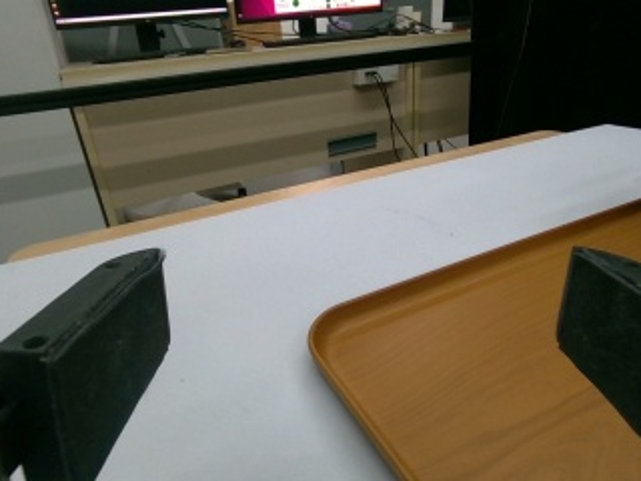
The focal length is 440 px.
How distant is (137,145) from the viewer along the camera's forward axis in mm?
1302

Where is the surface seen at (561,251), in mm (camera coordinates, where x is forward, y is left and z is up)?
(314, -174, -8)

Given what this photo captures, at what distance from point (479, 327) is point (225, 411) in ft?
0.475

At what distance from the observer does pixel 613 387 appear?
0.273 feet

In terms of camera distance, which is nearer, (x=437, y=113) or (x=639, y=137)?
(x=639, y=137)

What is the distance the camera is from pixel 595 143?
1.880 feet

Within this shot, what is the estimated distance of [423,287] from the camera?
0.279 m

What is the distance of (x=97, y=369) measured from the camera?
68 mm

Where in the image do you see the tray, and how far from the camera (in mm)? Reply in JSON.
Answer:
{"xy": [509, 369], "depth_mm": 215}

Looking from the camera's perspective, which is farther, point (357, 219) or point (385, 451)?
point (357, 219)

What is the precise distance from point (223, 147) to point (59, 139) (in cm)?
46.6

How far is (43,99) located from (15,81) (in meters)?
0.292

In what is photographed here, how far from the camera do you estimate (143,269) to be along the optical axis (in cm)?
8.5

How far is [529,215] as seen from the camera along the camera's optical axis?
0.383 m

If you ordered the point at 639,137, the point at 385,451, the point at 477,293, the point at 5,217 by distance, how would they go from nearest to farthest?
the point at 385,451 → the point at 477,293 → the point at 639,137 → the point at 5,217

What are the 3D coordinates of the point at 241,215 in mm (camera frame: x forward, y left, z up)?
(439, 80, 25)

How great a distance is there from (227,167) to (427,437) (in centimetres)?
135.8

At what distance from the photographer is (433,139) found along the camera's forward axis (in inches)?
68.06
